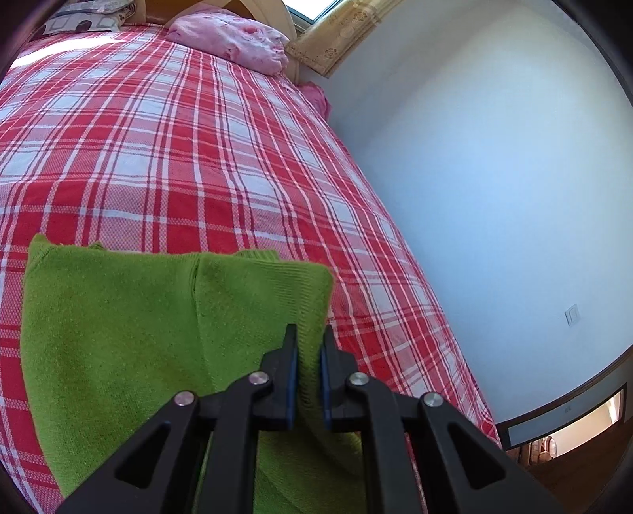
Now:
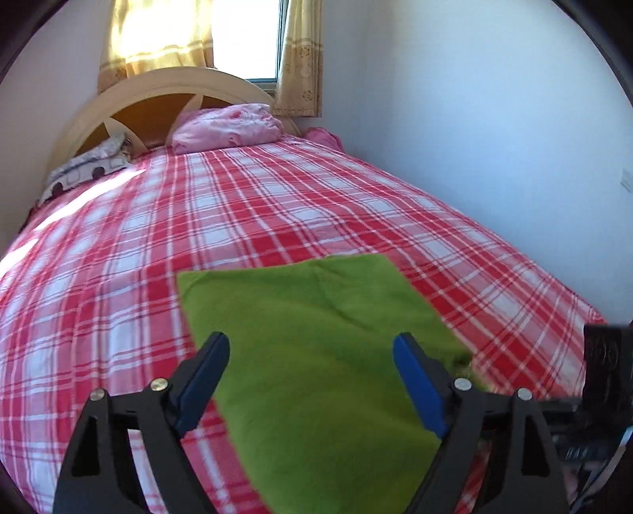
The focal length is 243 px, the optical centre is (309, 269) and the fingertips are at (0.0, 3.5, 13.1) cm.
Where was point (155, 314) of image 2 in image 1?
[13, 272]
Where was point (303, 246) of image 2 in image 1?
[232, 232]
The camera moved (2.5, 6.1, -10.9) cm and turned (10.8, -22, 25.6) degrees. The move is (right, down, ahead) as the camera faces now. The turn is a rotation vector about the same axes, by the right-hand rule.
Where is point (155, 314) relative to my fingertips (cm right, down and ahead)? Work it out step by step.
In image 1: (13, 272)
Lens distortion: too large to triangulate
Estimated depth ~ 25.1 cm
Right of the camera ~ -18.9 cm
Down from the camera ~ 5.5 cm
From the fingertips = (right, down, depth) - fingertips = (-18.9, 5.5, 25.1) - (0.0, 3.5, 13.1) = (-18.9, 2.0, 12.0) cm
Between the fingers? no
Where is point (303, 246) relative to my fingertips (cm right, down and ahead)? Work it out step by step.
In image 1: (232, 232)
Lens distortion: small
With the camera's turn undone = (232, 232) rotated by (-10.8, 22, -25.6) degrees = (327, 293)
Shift in y = 293 - 246 = 47 px
Pixels from centre = 293 - 269 = 24 px
Depth = (focal length * move down - pixels from centre * move ahead) / shift = (243 * 6.1 - 24 * (-10.9)) / 47 = (1482.3 - (-261.6)) / 47 = 1743.9 / 47 = 37.1 cm
Right of the camera = (x - centre x) * depth / focal length = (303 - 309) * 37.1 / 243 = -0.9 cm
Down from the camera = (y - centre y) * depth / focal length = (246 - 269) * 37.1 / 243 = -3.5 cm
From the fingertips = (right, down, depth) - fingertips = (-0.9, -3.5, 37.1) - (0.0, 3.5, 13.1) = (-0.9, -7.0, 24.0) cm
Between the fingers? no
